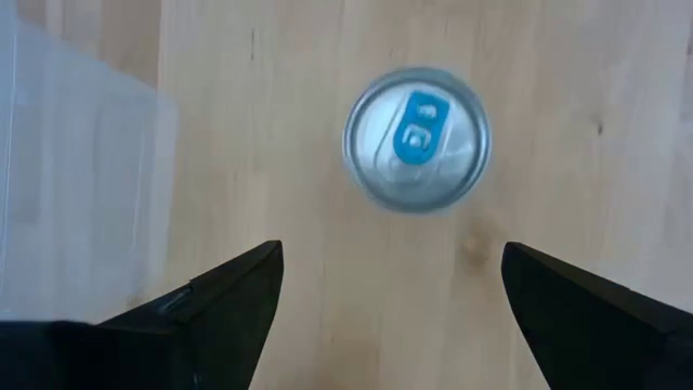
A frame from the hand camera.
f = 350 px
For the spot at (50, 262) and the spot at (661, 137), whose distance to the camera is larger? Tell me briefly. Looks like the spot at (50, 262).
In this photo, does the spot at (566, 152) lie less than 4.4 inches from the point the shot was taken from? no
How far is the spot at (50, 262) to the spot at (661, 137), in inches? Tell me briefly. About 18.0 inches.
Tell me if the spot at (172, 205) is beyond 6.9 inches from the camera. yes
